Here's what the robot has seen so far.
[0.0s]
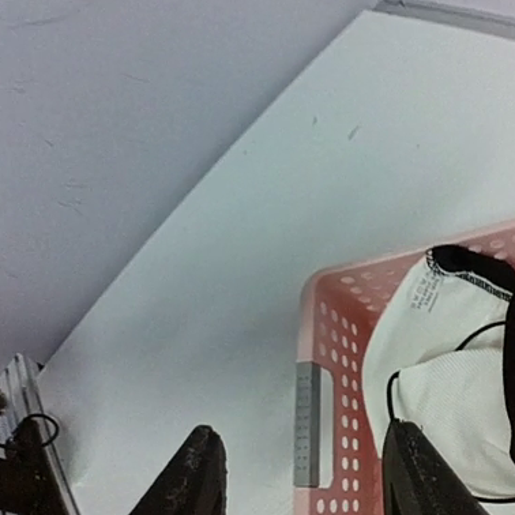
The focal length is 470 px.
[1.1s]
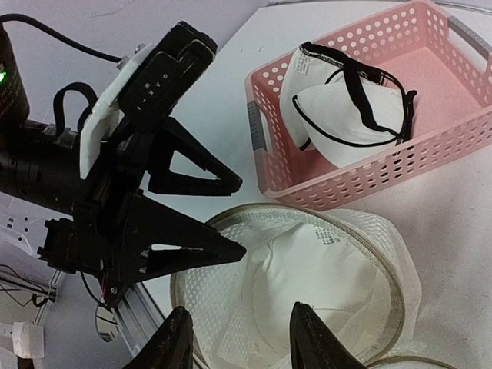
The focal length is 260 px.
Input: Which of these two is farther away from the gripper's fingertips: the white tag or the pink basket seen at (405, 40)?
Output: pink basket
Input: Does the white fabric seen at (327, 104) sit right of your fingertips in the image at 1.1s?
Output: Yes.
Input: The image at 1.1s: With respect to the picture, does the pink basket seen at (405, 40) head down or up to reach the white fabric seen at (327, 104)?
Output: down
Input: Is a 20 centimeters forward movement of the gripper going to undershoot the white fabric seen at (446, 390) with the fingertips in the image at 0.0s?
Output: No.
